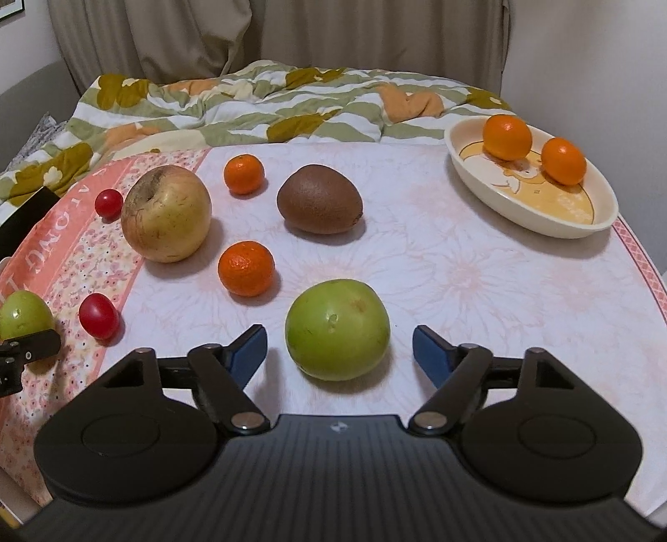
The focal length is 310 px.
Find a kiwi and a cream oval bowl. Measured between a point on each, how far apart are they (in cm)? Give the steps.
Kiwi: at (318, 200), depth ~ 21.1 cm
Cream oval bowl: at (466, 132), depth ~ 30.8 cm
Gap in the image plane ~ 18.8 cm
Depth gap = 30.8 - 21.1 = 9.7 cm
Total distance = sqrt(gap in the image plane**2 + depth gap**2) = sqrt(18.8**2 + 9.7**2) = 21.2 cm
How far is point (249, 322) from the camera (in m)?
0.18
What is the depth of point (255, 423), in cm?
5.7
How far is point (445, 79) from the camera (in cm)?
110.6
